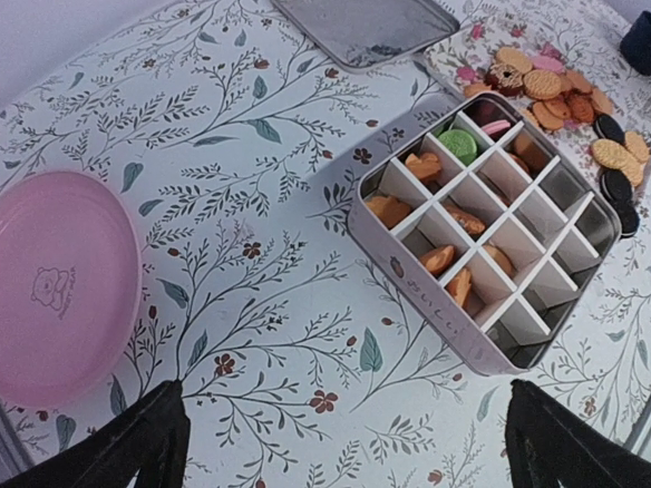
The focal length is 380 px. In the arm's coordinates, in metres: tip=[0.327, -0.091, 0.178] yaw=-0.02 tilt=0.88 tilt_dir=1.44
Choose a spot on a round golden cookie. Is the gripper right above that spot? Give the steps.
Round golden cookie: pixel (543, 84)
Where the gripper would land: (315, 387)
Error right in the picture ≈ 0.249 m
Error up in the picture ≈ 0.306 m
Picture right, in the arm's axes = (cos(yaw), sin(yaw)) = (cos(-0.02), sin(-0.02)) = (1.000, -0.020)
Picture up, in the arm's axes = (-sin(yaw), cos(yaw)) = (0.020, 1.000)
Move = error right × picture right + error up × picture up = 0.249 × (1.000, -0.020) + 0.306 × (0.020, 1.000) = (0.255, 0.301) m
Target = tip + move = (0.327, -0.091) + (0.255, 0.301) = (0.582, 0.210) m
Distance to move = √(0.255² + 0.301²) = 0.394 m
Lined up (within 0.02 m)? 0.394 ≥ 0.02, so no
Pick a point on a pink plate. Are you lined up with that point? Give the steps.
Pink plate: pixel (65, 243)
Where the gripper would land: (315, 387)
Error right in the picture ≈ -0.219 m
Error up in the picture ≈ 0.095 m
Picture right, in the arm's axes = (cos(yaw), sin(yaw)) = (cos(-0.02), sin(-0.02)) = (1.000, -0.020)
Picture up, in the arm's axes = (-sin(yaw), cos(yaw)) = (0.020, 1.000)
Move = error right × picture right + error up × picture up = -0.219 × (1.000, -0.020) + 0.095 × (0.020, 1.000) = (-0.217, 0.099) m
Target = tip + move = (0.327, -0.091) + (-0.217, 0.099) = (0.110, 0.008) m
Distance to move = √((-0.217)² + 0.099²) = 0.239 m
Lined up (within 0.02 m)? 0.239 ≥ 0.02, so no
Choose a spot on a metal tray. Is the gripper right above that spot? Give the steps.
Metal tray: pixel (362, 13)
Where the gripper would land: (315, 387)
Error right in the picture ≈ 0.042 m
Error up in the picture ≈ 0.408 m
Picture right, in the arm's axes = (cos(yaw), sin(yaw)) = (cos(-0.02), sin(-0.02)) = (1.000, -0.020)
Picture up, in the arm's axes = (-sin(yaw), cos(yaw)) = (0.020, 1.000)
Move = error right × picture right + error up × picture up = 0.042 × (1.000, -0.020) + 0.408 × (0.020, 1.000) = (0.050, 0.407) m
Target = tip + move = (0.327, -0.091) + (0.050, 0.407) = (0.377, 0.316) m
Distance to move = √(0.050² + 0.407²) = 0.410 m
Lined up (within 0.02 m)? 0.410 ≥ 0.02, so no
